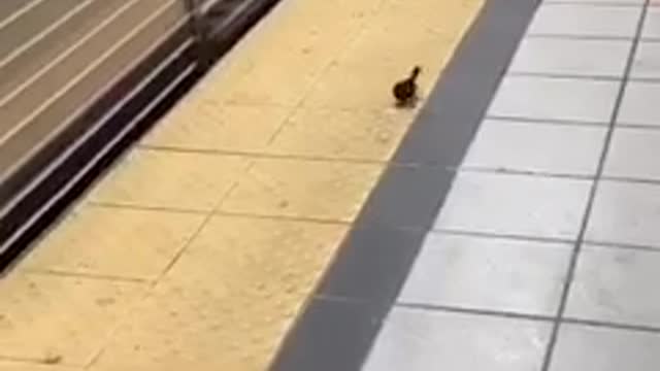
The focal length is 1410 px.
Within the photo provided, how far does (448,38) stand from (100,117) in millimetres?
931

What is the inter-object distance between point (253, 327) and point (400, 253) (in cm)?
34

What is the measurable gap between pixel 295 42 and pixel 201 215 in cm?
93

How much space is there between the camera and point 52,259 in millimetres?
2707

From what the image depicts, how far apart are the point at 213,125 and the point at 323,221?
1.85 ft

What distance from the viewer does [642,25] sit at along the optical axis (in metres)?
3.56

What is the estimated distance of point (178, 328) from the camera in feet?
8.05

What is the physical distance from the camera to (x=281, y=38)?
366 cm

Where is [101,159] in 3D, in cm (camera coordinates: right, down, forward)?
(-50, -6, 308)

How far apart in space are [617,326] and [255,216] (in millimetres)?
781

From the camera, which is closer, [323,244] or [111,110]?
[323,244]

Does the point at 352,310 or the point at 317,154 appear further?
the point at 317,154

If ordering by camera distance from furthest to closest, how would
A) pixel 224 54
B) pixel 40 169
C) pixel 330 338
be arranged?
pixel 224 54, pixel 40 169, pixel 330 338

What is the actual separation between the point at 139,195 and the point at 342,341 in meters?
0.73

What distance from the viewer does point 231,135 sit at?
317 centimetres

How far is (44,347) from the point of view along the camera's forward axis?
243 cm

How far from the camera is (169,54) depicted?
346 cm

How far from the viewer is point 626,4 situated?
369cm

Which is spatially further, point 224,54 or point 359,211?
point 224,54

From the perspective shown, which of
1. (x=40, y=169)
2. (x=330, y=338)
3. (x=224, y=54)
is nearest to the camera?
(x=330, y=338)

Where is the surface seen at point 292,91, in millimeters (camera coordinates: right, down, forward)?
(-89, -224, 3355)

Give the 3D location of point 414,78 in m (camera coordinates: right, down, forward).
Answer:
(0.19, -0.25, 3.26)

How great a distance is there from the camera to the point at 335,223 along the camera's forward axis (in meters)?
2.76
